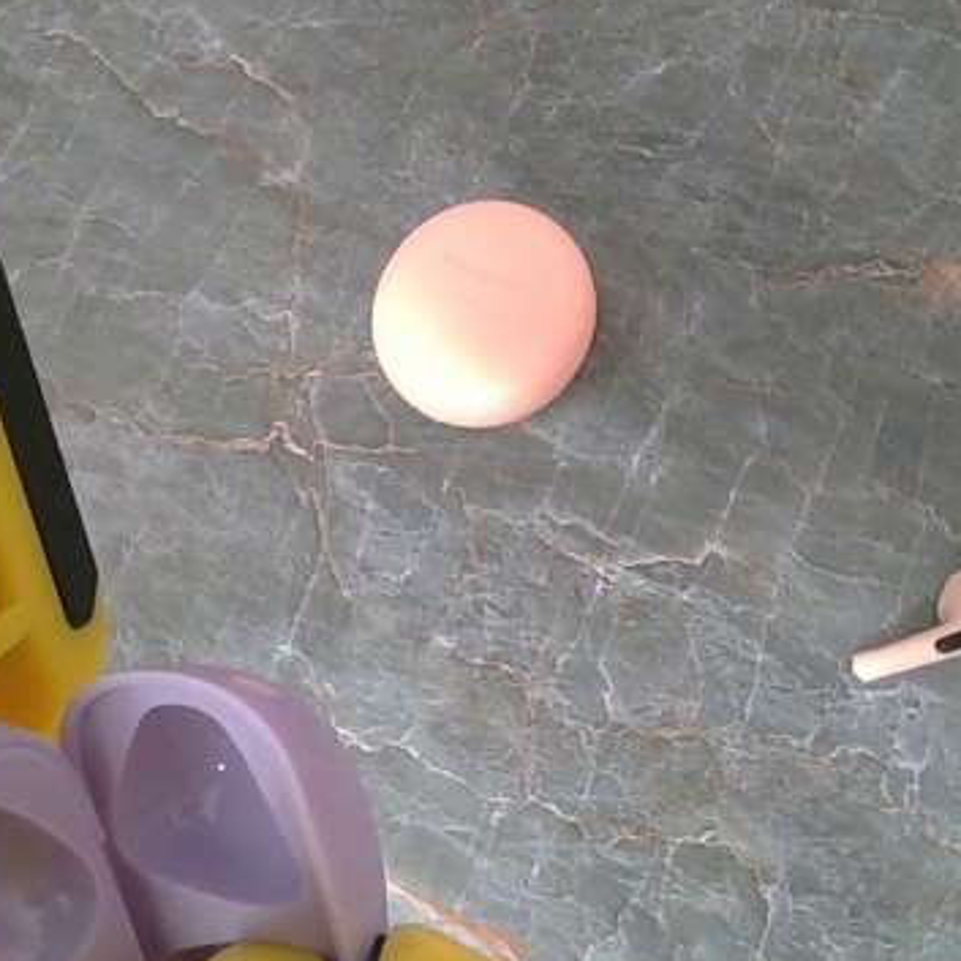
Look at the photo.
> Does the right side of the frame lie nearer to the open lid than the left side does? Return JSON.
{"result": "no"}
> To slide the open lid to the horizontal centre of the photo, which way should it move, right or left? Return JSON.
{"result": "right"}
